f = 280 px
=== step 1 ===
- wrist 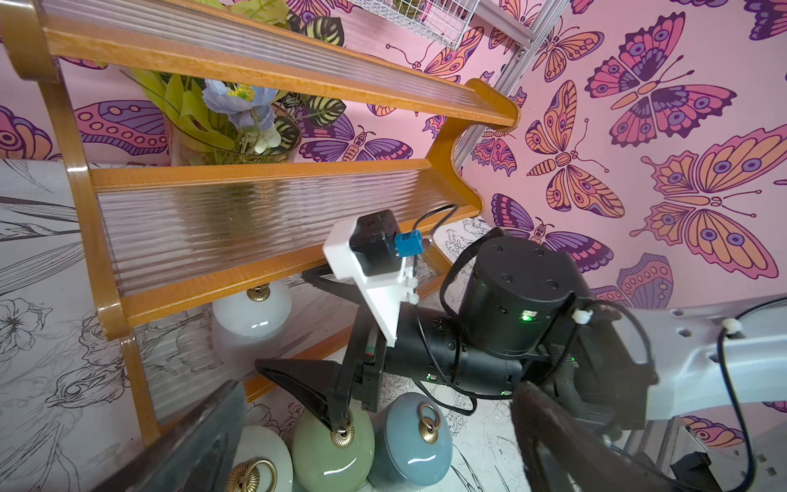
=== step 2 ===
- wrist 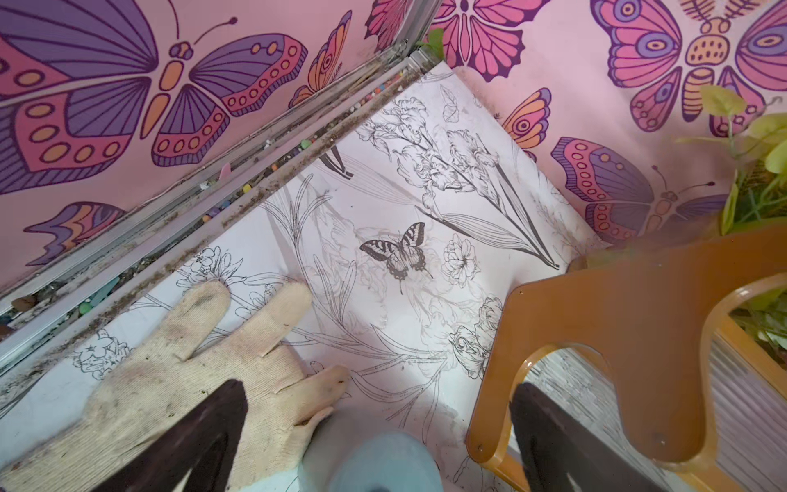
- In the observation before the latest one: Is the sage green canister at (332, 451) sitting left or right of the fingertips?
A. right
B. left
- B
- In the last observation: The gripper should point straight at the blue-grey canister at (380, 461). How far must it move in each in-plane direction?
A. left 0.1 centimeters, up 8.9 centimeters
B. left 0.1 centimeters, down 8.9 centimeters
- B
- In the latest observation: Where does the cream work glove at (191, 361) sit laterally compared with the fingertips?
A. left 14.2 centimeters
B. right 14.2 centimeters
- A
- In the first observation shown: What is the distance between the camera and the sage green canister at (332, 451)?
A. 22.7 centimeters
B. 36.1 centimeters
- A
